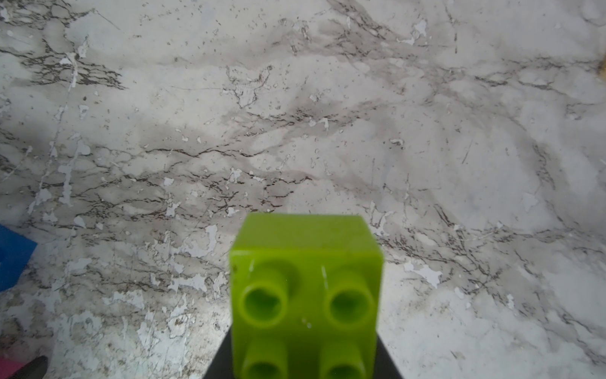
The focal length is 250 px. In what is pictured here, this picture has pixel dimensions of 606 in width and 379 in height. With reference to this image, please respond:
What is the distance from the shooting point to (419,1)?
208mm

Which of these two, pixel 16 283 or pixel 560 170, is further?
pixel 560 170

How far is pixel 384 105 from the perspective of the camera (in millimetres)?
205

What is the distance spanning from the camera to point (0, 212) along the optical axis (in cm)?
16.9

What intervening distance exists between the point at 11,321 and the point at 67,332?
3.7cm

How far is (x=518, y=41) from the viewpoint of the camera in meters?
0.22

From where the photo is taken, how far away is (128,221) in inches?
7.10

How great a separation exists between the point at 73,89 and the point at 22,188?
7.3cm

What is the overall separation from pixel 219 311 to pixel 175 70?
170 mm

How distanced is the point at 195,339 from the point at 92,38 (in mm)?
218

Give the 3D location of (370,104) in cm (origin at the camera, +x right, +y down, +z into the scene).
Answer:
(5.4, -6.4, 20.4)

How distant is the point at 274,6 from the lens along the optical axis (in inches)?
7.55

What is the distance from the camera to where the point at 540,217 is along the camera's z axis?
226 mm

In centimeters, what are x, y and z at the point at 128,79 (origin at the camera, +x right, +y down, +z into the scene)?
(-12.8, -7.5, 17.8)

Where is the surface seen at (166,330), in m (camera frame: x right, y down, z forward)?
(-0.099, 0.094, 0.186)

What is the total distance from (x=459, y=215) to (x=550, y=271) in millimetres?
94

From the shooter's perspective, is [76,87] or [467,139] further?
[467,139]

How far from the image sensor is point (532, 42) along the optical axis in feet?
0.73

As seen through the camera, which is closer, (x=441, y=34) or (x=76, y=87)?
(x=76, y=87)

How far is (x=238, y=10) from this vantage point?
7.40 inches

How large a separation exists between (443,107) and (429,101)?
1.2cm
